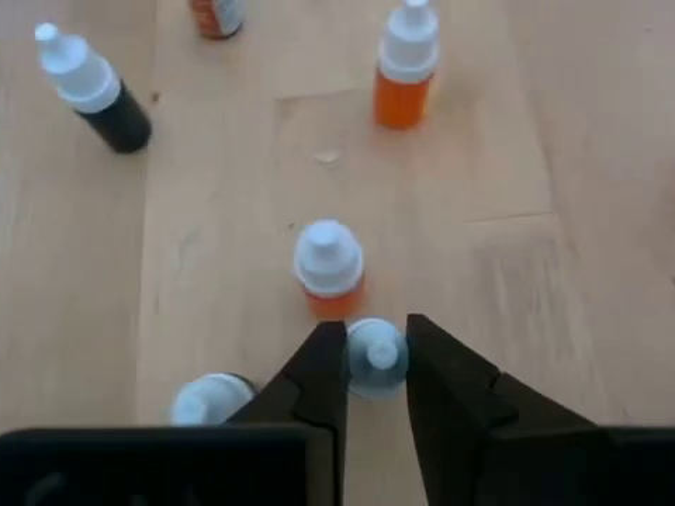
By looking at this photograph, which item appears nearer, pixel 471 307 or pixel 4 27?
pixel 471 307

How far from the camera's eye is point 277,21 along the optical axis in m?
0.185

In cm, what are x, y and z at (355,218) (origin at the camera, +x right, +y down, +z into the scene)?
(0.6, -1.1, 15.3)

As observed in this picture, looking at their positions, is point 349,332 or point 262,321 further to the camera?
point 262,321

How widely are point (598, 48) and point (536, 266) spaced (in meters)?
0.094

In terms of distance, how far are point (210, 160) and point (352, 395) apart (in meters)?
0.095

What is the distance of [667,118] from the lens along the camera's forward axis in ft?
0.528

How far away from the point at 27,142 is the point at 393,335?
0.160m

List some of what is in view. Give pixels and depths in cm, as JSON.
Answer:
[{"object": "dark bottle", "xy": [92, 92], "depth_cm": 13.9}]

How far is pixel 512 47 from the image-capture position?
0.575 ft

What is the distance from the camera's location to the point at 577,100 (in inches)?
6.52

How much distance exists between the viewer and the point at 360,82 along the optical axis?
0.567ft

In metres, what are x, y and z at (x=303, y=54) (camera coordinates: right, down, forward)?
(-0.014, -0.078, 0.179)

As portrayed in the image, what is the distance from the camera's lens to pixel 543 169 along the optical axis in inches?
6.16

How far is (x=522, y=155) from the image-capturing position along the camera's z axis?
159mm

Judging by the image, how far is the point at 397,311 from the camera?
0.142 metres

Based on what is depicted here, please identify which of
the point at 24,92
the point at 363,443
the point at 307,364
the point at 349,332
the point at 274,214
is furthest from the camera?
the point at 24,92

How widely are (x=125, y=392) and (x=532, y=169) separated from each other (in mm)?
150
